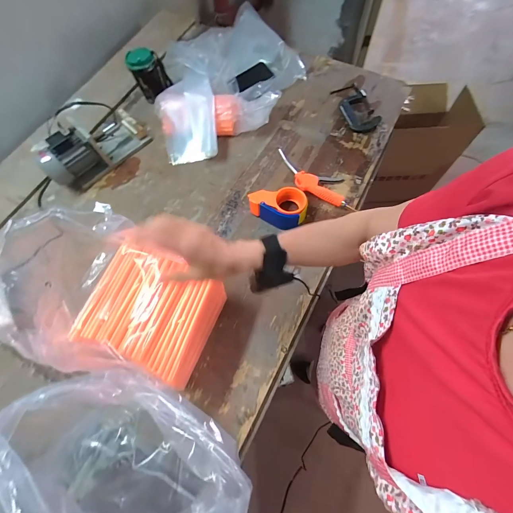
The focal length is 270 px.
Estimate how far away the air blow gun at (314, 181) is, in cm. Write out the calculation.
Edge pixels: (284, 163), (355, 211)
Physical span ≈ 23.2 cm
Span in pixels = √((355 − 284)² + (211 − 163)²) = 86 px
Distance = focal length × physical span ÷ span in pixels = 270 × 23.2 ÷ 86 = 72.8 cm
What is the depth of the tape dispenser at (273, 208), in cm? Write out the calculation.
Edge pixels: (249, 206), (307, 206)
Physical span ≈ 14.9 cm
Span in pixels = 307 − 249 = 58 px
Distance = focal length × physical span ÷ span in pixels = 270 × 14.9 ÷ 58 = 69.4 cm
